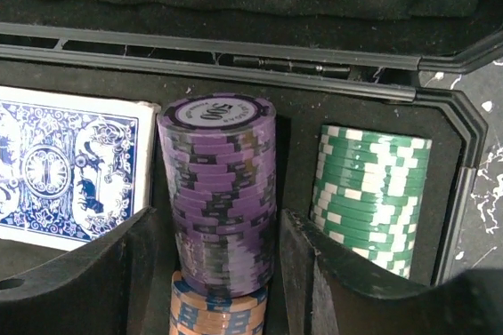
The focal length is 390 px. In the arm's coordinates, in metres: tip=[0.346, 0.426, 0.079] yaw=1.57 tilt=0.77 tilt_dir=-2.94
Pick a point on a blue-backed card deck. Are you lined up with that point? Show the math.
Blue-backed card deck: pixel (53, 149)
Going straight down, the gripper lands at: (216, 214)
Gap right in the picture ≈ -0.067 m
Gap up in the picture ≈ 0.025 m
Picture right, in the arm's axes = (cos(yaw), sin(yaw)) = (cos(1.57), sin(1.57)) = (0.001, 1.000)
Picture up, in the arm's axes = (-sin(yaw), cos(yaw)) = (-1.000, 0.001)
Move = gap right × picture right + gap up × picture up = -0.067 × (0.001, 1.000) + 0.025 × (-1.000, 0.001) = (-0.025, -0.067) m
New position = tip + move = (0.346, 0.426) + (-0.025, -0.067) = (0.321, 0.359) m
Distance to move = √((-0.025)² + (-0.067)²) = 0.072 m
Lined up (within 0.02 m)? 0.072 ≥ 0.02, so no
